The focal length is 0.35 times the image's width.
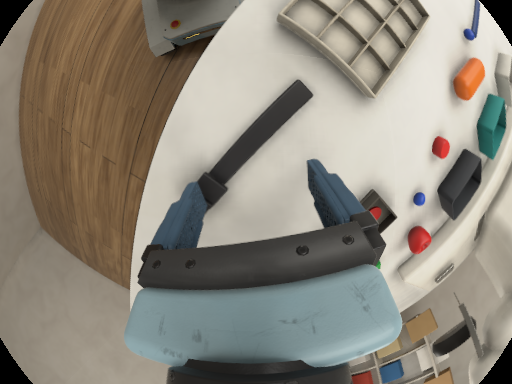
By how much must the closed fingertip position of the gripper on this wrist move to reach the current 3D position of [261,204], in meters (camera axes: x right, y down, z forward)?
(0.008, 0.021, 0.047)

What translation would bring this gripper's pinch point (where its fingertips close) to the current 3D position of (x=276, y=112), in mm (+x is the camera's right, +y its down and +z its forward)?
(20, -61, -12)

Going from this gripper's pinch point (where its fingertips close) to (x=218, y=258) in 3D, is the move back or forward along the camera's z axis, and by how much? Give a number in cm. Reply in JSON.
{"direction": "back", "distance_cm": 9.0}

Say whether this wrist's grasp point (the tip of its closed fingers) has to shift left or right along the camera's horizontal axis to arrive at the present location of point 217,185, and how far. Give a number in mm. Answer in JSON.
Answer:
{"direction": "left", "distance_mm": 35}

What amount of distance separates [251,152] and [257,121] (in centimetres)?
3.0

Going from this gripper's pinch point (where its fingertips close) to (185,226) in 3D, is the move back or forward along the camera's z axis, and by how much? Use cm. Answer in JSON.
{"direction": "back", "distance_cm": 3.9}

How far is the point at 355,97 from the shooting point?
135mm

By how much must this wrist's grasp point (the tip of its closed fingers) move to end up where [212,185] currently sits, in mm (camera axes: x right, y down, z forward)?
(-40, 0, 17)

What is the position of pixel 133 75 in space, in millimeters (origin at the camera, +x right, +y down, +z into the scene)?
(-690, -656, 677)

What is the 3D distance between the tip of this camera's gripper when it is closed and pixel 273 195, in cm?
4.7

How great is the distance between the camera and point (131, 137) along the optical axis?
87.8 centimetres

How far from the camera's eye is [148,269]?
0.062 meters

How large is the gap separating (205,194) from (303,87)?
138 millimetres

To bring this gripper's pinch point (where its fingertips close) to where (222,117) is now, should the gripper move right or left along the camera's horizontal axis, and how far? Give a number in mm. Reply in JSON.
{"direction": "left", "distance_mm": 28}

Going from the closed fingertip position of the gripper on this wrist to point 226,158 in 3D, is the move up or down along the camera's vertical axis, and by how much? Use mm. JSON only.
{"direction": "up", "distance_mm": 25}

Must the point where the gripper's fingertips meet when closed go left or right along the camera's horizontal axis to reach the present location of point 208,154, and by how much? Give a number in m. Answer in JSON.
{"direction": "left", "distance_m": 0.044}

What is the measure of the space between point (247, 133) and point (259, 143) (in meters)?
0.014

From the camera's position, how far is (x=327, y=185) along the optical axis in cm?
10.6

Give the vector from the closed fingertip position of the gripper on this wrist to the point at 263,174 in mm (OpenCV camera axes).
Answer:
(10, -11, 26)

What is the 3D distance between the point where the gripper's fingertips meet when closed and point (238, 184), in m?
0.036
